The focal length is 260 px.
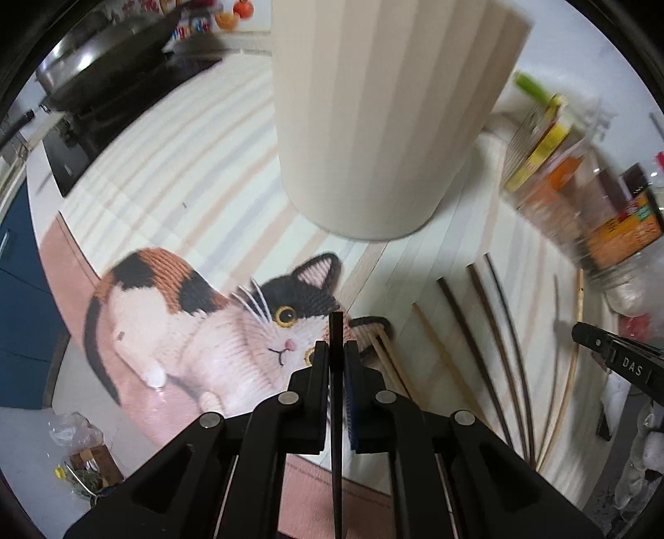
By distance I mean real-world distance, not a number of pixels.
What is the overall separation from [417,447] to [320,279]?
0.515ft

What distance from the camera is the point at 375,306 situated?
197 millimetres

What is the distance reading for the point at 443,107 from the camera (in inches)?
3.47

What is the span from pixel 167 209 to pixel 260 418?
0.782 ft

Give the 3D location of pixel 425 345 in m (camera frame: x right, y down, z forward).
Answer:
(0.073, 0.052, 0.189)

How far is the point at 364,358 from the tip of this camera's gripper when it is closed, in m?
0.062

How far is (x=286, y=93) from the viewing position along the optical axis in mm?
112

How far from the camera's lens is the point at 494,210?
24.2 centimetres

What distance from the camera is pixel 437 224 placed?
0.746 feet

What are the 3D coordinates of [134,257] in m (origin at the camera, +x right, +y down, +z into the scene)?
(-0.198, -0.024, 0.194)

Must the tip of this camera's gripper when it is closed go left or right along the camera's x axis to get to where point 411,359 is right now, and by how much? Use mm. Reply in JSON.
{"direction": "right", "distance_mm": 61}

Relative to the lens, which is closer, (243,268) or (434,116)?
(434,116)

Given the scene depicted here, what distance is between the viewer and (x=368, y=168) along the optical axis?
13.4 cm

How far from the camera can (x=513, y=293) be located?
21.1 centimetres

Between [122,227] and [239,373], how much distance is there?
20.9 cm

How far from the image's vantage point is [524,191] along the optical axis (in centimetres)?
22.0

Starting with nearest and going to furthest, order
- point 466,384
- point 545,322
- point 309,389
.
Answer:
point 309,389
point 466,384
point 545,322

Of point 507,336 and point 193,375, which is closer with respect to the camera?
point 193,375

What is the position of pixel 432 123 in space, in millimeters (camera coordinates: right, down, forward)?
(47, -76, 98)

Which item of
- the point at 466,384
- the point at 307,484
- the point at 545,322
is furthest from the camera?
the point at 545,322

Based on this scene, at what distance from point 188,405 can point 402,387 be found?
169 millimetres

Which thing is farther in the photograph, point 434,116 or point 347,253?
point 347,253

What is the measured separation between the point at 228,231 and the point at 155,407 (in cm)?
16.8

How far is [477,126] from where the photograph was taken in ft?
0.357

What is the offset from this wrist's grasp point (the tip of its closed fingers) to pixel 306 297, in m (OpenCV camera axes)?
(-0.021, -0.023, 0.065)

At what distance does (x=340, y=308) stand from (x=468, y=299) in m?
0.116

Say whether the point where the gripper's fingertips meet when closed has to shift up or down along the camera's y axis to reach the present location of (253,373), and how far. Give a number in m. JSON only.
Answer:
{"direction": "down", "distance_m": 0.034}
